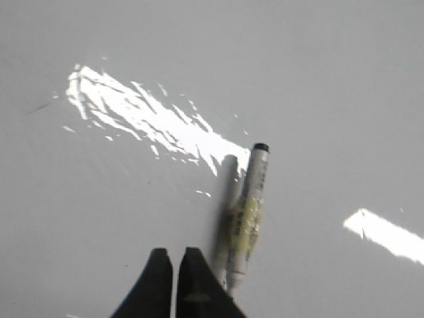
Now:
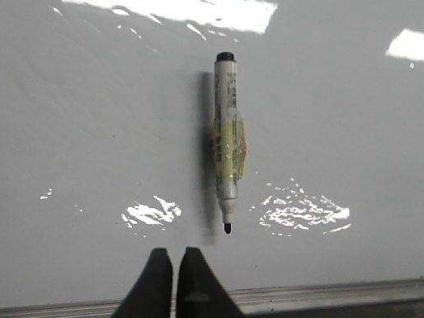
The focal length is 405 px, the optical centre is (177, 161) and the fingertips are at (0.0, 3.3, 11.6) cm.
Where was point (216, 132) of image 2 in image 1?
[239, 208]
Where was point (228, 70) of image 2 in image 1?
[262, 158]
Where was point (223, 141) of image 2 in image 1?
[245, 216]
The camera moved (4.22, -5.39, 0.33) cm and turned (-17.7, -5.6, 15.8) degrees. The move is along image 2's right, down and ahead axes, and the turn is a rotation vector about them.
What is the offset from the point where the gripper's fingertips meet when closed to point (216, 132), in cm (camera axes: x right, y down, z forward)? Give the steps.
Same point in image 1: (239, 208)
Lens distortion: small
Without the rotation = (239, 208) rotated by (17.7, 5.6, -15.8) degrees = (275, 58)
Parallax in y = 58 - 132 = -74 px
Pixels from centre = 58 - 161 = -103 px
Depth = (focal length * move down - pixels from centre * move ahead) / parallax = (405 * (-5.39) - (-103) * 0.33) / (-74) = (-2182.95 - (-33.99)) / (-74) = -2148.96 / (-74) = 29.0 cm
Right of the camera = (x - centre x) * depth / focal length = (216 - 177) * 29.0 / 405 = 2.8 cm
Down from the camera = (y - centre y) * depth / focal length = (132 - 161) * 29.0 / 405 = -2.1 cm
Offset = (right, down, depth) - fingertips = (2.8, -2.1, 29.0) - (0.0, 3.3, 11.6) = (2.8, -5.4, 17.4) cm
Between the fingers? no
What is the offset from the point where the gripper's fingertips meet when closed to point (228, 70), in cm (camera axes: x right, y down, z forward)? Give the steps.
Same point in image 1: (262, 158)
Lens distortion: small
Without the rotation = (262, 158) rotated by (17.7, 5.6, -15.8) degrees = (288, -4)
Parallax in y = -4 - 70 = -74 px
Pixels from centre = -4 - 161 = -165 px
Depth = (focal length * move down - pixels from centre * move ahead) / parallax = (405 * (-5.39) - (-165) * 0.33) / (-74) = (-2182.95 - (-54.45)) / (-74) = -2128.5 / (-74) = 28.8 cm
Right of the camera = (x - centre x) * depth / focal length = (228 - 177) * 28.8 / 405 = 3.6 cm
Down from the camera = (y - centre y) * depth / focal length = (70 - 161) * 28.8 / 405 = -6.5 cm
Offset = (right, down, depth) - fingertips = (3.6, -6.5, 28.8) - (0.0, 3.3, 11.6) = (3.6, -9.8, 17.2) cm
Between the fingers? no
